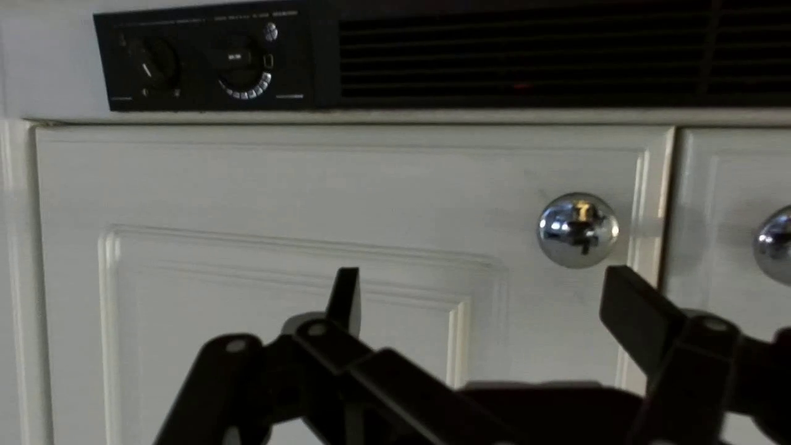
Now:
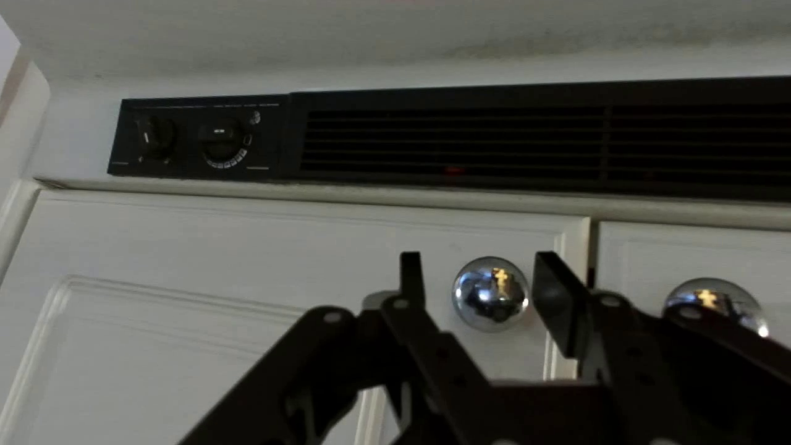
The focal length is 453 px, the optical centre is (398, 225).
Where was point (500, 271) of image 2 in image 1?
[581, 201]
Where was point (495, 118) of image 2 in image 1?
[575, 21]
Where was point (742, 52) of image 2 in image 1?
out of view
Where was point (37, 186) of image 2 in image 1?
[28, 125]
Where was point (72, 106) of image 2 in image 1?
[32, 26]
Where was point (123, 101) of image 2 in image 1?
[96, 17]
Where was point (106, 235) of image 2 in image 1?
[135, 179]
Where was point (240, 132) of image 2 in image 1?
[258, 53]
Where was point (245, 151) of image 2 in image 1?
[268, 75]
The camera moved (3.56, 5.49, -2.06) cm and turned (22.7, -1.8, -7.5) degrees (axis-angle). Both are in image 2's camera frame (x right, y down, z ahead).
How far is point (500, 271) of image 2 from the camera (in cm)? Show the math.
In image 1: (581, 201)
Lens distortion: small
With the camera's turn undone = (581, 201) rotated by (-22.7, 1.8, 7.5) degrees = (601, 416)
Parallax in y = 416 - 271 = 145 px
Pixels from centre = 416 - 225 = 191 px
Depth = (focal length * move down - pixels from centre * move ahead) / parallax = (453 * 5.49 - 191 * (-2.06)) / 145 = (2486.97 - (-393.46)) / 145 = 2880.43 / 145 = 19.9 cm
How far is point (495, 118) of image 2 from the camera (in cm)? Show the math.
In image 1: (575, 21)
Lens distortion: small
With the camera's turn undone = (575, 21) rotated by (-22.7, 1.8, 7.5) degrees = (589, 234)
Parallax in y = 234 - 118 = 116 px
Pixels from centre = 234 - 225 = 9 px
Depth = (focal length * move down - pixels from centre * move ahead) / parallax = (453 * 5.49 - 9 * (-2.06)) / 116 = (2486.97 - (-18.54)) / 116 = 2505.51 / 116 = 21.6 cm
